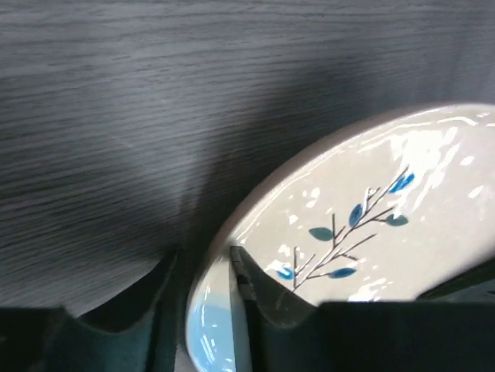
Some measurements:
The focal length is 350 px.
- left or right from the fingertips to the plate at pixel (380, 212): right
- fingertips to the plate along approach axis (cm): 2.8
